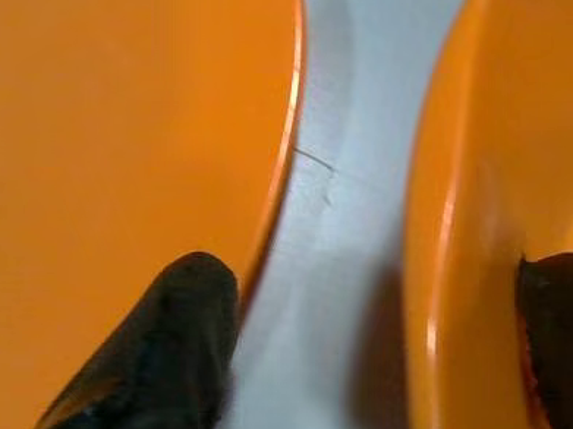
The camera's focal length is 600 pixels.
- the spot at pixel 277,299 observed depth: 116 millimetres
- the spot at pixel 236,295 depth value: 96 millimetres
- nearest pick (the spot at pixel 460,21, the spot at pixel 326,357): The spot at pixel 460,21
